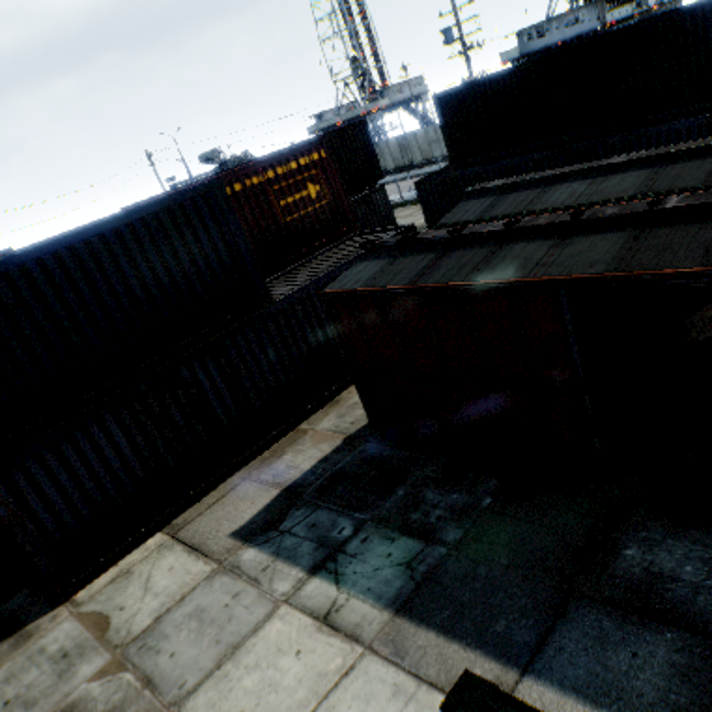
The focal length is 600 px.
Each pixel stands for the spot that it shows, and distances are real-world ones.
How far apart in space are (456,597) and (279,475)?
580 centimetres

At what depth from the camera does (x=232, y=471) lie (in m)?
13.8

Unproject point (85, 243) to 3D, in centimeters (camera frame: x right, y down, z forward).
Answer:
(-501, -208, 1159)

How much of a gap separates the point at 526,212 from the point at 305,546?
758 centimetres

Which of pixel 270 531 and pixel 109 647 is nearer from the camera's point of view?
pixel 109 647

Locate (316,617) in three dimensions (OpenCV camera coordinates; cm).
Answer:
(-54, 386, 880)

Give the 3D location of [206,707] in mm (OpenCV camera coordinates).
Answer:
(-1959, 4702, 8071)

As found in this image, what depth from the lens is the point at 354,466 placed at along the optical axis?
12.3 m

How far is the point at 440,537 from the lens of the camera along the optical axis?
9.39 metres

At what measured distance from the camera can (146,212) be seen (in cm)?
1228

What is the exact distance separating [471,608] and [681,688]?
2.66 meters

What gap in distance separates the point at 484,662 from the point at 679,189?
25.6ft

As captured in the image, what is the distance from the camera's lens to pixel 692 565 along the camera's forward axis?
720 cm

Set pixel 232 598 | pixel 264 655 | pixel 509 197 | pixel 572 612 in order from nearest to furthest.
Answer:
pixel 572 612 < pixel 264 655 < pixel 232 598 < pixel 509 197

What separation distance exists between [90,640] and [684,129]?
19.9 m

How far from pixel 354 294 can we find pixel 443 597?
5.33 metres

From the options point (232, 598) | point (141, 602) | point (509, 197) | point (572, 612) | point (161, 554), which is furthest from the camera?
point (509, 197)

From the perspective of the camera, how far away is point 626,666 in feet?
20.9

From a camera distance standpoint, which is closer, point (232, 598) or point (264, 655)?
point (264, 655)

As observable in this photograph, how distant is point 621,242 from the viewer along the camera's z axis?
7.80m

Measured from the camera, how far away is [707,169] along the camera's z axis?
31.6 ft

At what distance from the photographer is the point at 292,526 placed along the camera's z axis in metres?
11.2

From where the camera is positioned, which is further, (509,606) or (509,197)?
(509,197)
